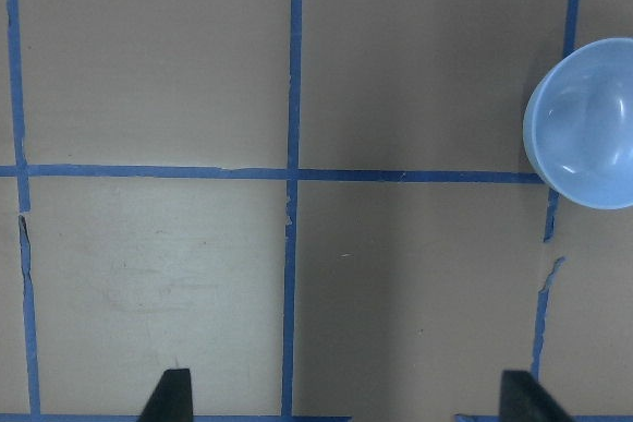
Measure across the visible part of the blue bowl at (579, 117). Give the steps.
Real size ≈ 12.0 cm
Edges: (577, 50), (577, 202)
Apparent size = 202 - 50 = 152 px
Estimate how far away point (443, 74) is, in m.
0.446
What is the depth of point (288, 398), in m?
0.492
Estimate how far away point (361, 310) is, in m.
0.479
